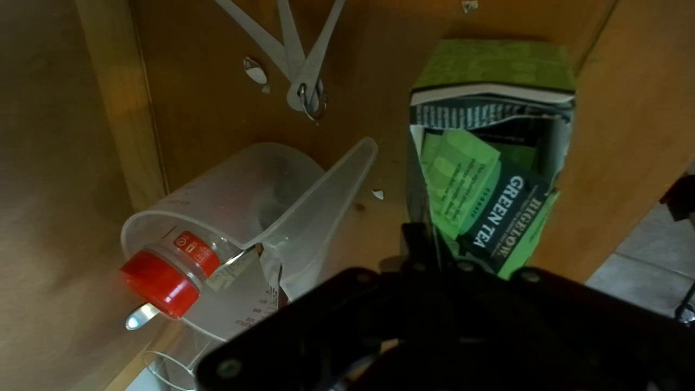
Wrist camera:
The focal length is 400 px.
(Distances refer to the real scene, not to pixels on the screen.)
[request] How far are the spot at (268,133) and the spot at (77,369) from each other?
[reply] 30.7 cm
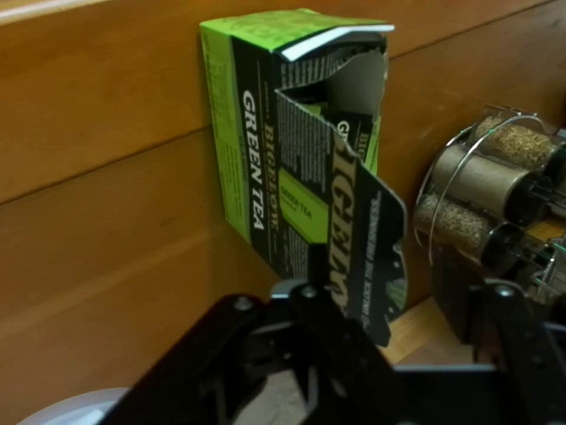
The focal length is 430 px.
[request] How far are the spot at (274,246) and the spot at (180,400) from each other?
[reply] 17.6 cm
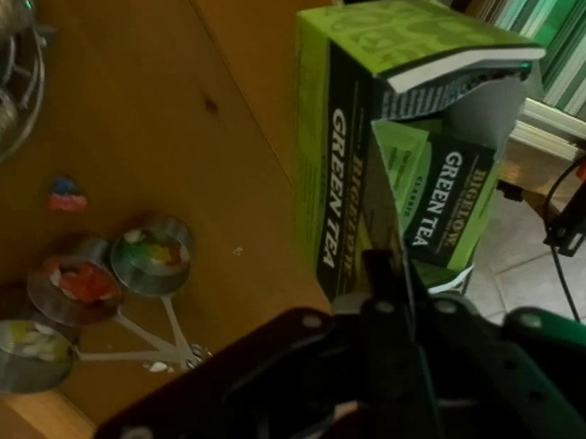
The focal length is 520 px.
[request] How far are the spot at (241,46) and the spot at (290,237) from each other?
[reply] 16.0 cm
